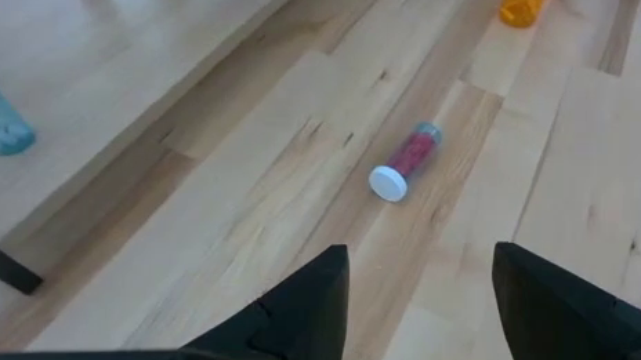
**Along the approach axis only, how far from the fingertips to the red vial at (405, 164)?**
Close to 19.9 centimetres.

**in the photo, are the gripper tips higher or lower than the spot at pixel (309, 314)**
The gripper tips are higher in the photo.

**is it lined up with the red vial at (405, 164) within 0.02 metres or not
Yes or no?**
no

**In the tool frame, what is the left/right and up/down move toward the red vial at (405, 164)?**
Move the gripper 0.7 centimetres right and 3.6 centimetres down.

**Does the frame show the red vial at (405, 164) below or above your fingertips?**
The red vial at (405, 164) appears above the fingertips in the frame.

